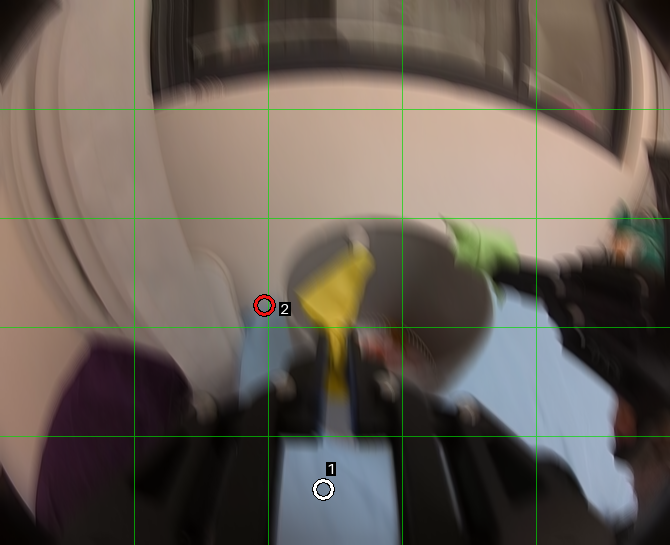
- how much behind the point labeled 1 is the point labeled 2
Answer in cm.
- Roughly 29.8 centimetres
